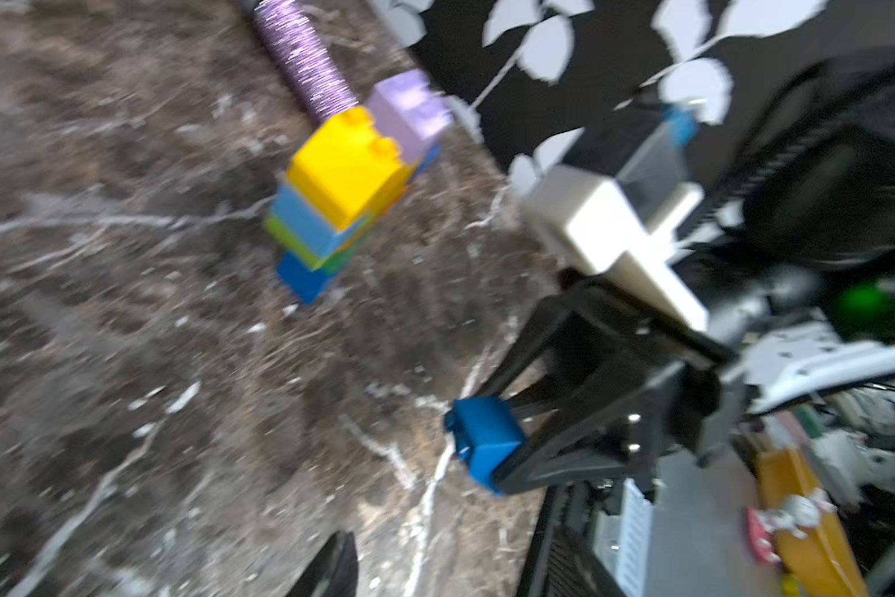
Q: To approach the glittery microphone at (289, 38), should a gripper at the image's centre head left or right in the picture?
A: left
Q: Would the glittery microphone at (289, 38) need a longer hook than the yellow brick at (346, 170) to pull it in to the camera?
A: yes
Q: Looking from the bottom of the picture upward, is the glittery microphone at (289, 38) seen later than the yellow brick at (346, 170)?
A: yes
